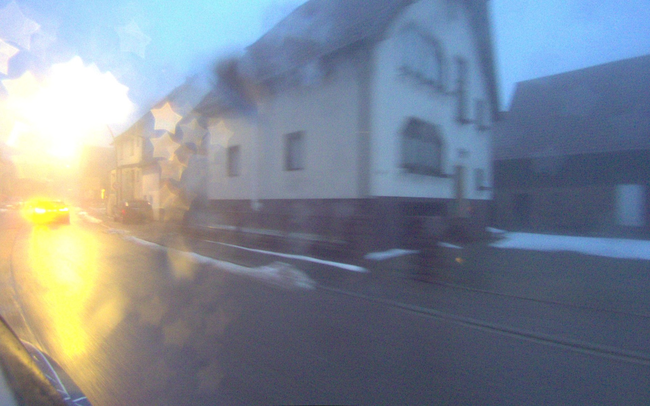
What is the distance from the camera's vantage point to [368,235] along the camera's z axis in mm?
7323

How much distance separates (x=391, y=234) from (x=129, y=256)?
7.53 metres

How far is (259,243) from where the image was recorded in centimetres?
975

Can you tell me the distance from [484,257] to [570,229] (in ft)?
33.1

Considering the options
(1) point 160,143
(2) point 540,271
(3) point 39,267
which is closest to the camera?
(2) point 540,271

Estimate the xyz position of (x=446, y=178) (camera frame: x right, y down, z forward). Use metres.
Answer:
(4.45, -0.80, 11.84)

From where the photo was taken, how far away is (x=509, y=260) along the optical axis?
346 inches

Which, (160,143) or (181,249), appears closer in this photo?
(181,249)

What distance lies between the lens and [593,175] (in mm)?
15381

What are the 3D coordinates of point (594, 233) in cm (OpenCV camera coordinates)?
(1243, 140, 1530)

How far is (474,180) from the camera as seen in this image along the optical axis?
13920 mm

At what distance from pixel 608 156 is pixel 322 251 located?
48.2ft

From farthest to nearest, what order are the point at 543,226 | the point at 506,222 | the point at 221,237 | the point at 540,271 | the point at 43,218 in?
the point at 43,218, the point at 506,222, the point at 543,226, the point at 221,237, the point at 540,271

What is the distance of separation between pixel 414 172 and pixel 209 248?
6688 millimetres

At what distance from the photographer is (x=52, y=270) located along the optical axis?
7850 mm

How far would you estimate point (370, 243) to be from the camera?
289 inches

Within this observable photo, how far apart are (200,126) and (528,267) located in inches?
326

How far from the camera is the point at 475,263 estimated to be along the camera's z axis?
8.25 meters

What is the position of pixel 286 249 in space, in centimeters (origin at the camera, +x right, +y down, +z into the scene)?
(-90, 122, 899)

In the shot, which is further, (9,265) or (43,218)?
(43,218)

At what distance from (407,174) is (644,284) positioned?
560 cm

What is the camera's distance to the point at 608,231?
15.1 metres

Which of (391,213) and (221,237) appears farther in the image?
(221,237)
